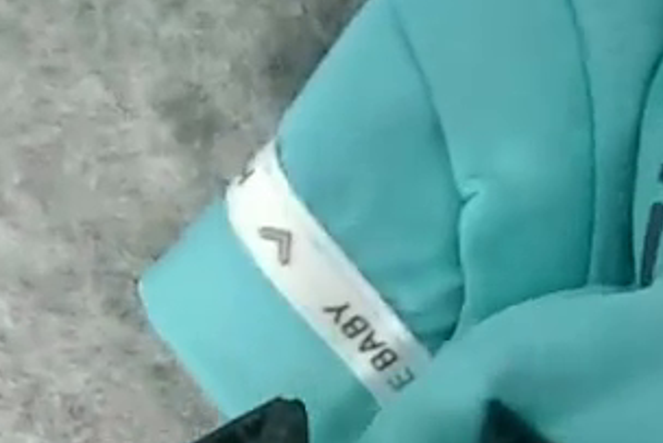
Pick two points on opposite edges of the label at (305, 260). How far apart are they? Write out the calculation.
Real size ≈ 3.6 cm
Opposite edges: (243, 175), (401, 389)
Size in the image = sqrt((401 - 243)^2 + (389 - 175)^2) = 266 px
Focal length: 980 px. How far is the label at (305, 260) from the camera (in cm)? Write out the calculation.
Depth = focal length * real size / size in the image = 980 * 3.6 / 266 = 13.3 cm
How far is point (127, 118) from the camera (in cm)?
16.8
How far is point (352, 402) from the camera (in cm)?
13.4
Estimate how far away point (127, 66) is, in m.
0.164
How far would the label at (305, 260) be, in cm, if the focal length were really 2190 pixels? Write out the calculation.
Depth = focal length * real size / size in the image = 2190 * 3.6 / 266 = 29.6 cm
